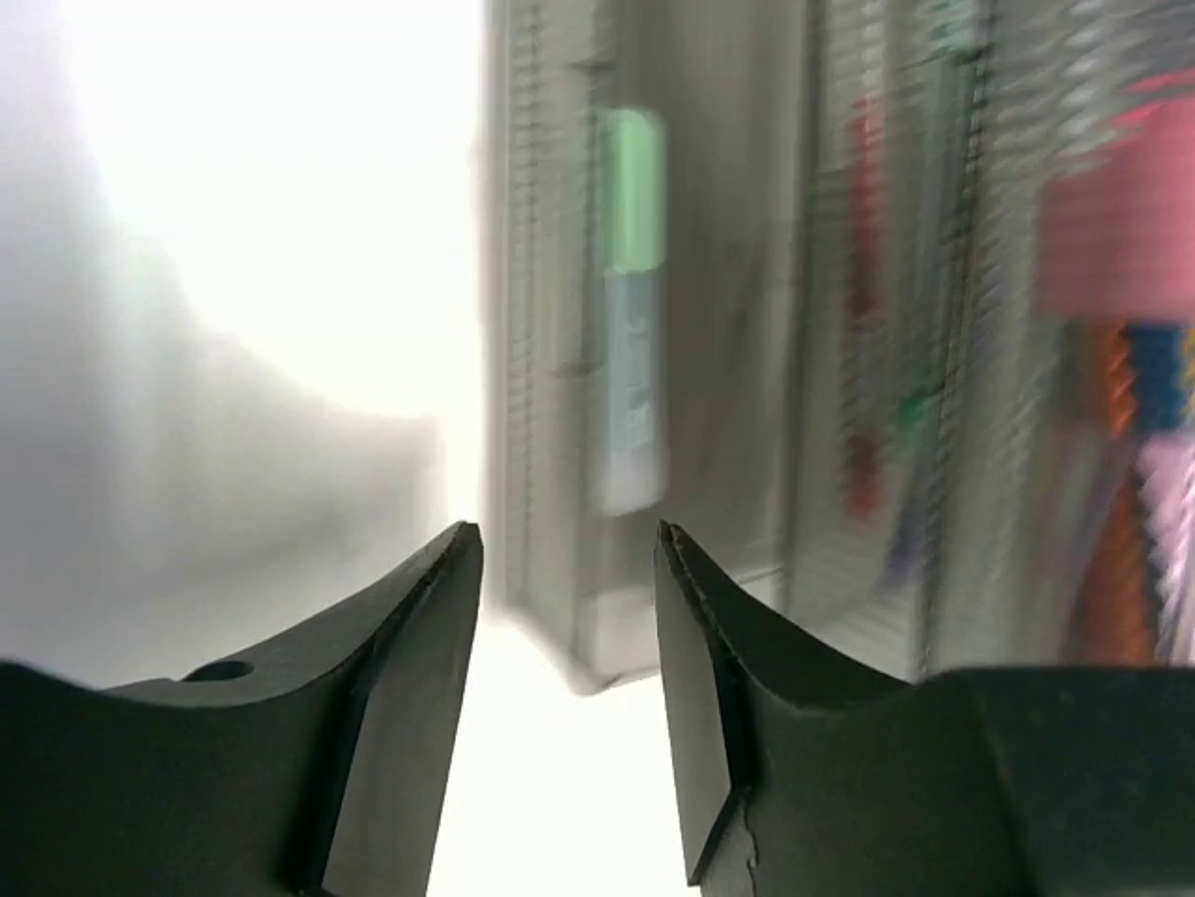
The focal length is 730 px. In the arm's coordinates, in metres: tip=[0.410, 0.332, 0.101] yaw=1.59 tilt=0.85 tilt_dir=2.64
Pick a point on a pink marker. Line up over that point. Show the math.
Pink marker: at (1121, 225)
Where the gripper would land: (442, 470)
Offset right in the picture ≈ 0.074 m
Offset up in the picture ≈ 0.062 m
Picture right, in the arm's axes = (cos(yaw), sin(yaw)) = (cos(1.59), sin(1.59)) = (-0.019, 1.000)
Picture up, in the arm's axes = (-sin(yaw), cos(yaw)) = (-1.000, -0.019)
Move = offset right * picture right + offset up * picture up = 0.074 * (-0.019, 1.000) + 0.062 * (-1.000, -0.019) = (-0.063, 0.073) m
Goal = tip + move = (0.410, 0.332) + (-0.063, 0.073) = (0.347, 0.405) m
Distance to move = sqrt((-0.063)^2 + 0.073^2) = 0.096 m
Already lined up (within 0.02 m)? 0.096 >= 0.02, so no
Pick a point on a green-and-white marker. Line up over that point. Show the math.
Green-and-white marker: at (630, 299)
Where the gripper would land: (442, 470)
Offset right in the picture ≈ 0.063 m
Offset up in the picture ≈ 0.052 m
Picture right, in the arm's axes = (cos(yaw), sin(yaw)) = (cos(1.59), sin(1.59)) = (-0.019, 1.000)
Picture up, in the arm's axes = (-sin(yaw), cos(yaw)) = (-1.000, -0.019)
Move = offset right * picture right + offset up * picture up = 0.063 * (-0.019, 1.000) + 0.052 * (-1.000, -0.019) = (-0.053, 0.062) m
Goal = tip + move = (0.410, 0.332) + (-0.053, 0.062) = (0.357, 0.394) m
Distance to move = sqrt((-0.053)^2 + 0.062^2) = 0.082 m
Already lined up (within 0.02 m)? 0.082 >= 0.02, so no
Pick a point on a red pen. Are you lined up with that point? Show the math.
Red pen: at (863, 318)
Where the gripper would land: (442, 470)
Offset right in the picture ≈ 0.080 m
Offset up in the picture ≈ 0.045 m
Picture right, in the arm's axes = (cos(yaw), sin(yaw)) = (cos(1.59), sin(1.59)) = (-0.019, 1.000)
Picture up, in the arm's axes = (-sin(yaw), cos(yaw)) = (-1.000, -0.019)
Move = offset right * picture right + offset up * picture up = 0.080 * (-0.019, 1.000) + 0.045 * (-1.000, -0.019) = (-0.047, 0.079) m
Goal = tip + move = (0.410, 0.332) + (-0.047, 0.079) = (0.363, 0.411) m
Distance to move = sqrt((-0.047)^2 + 0.079^2) = 0.092 m
Lined up (within 0.02 m)? 0.092 >= 0.02, so no
